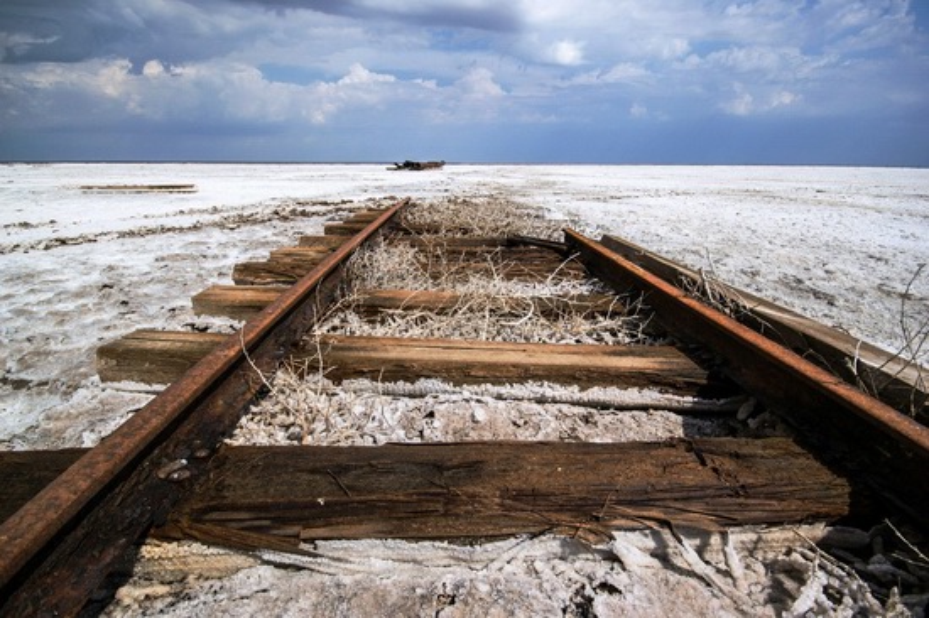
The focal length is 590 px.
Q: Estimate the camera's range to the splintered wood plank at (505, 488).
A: Around 124.7 cm.
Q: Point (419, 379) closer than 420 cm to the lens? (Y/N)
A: Y
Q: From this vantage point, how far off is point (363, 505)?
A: The camera is 121.6 cm from point (363, 505).
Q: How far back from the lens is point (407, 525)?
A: Point (407, 525) sits about 121.4 cm away.
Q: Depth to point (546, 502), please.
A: Its depth is about 123.7 cm.
